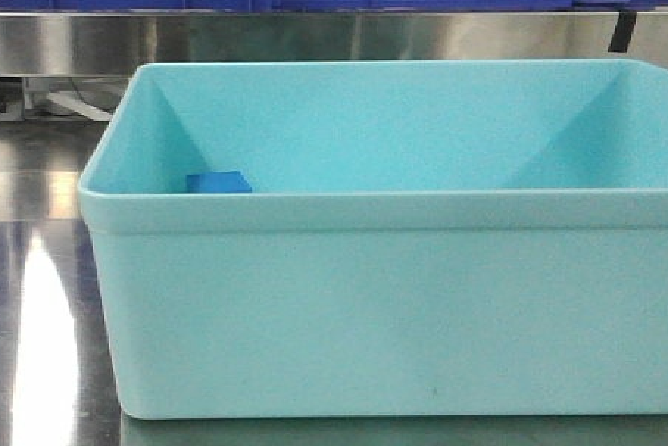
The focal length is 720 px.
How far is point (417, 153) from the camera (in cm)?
47.9
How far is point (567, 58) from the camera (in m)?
0.468
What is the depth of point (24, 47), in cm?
68.3
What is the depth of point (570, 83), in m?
0.469
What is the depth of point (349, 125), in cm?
47.3
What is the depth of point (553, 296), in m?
0.269
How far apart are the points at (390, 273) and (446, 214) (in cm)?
2.9
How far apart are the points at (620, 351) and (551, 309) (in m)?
0.035
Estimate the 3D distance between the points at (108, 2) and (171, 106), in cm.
33.6
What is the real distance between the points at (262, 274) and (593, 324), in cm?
12.8
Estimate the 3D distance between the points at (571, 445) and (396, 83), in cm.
25.3
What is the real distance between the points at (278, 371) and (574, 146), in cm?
31.3
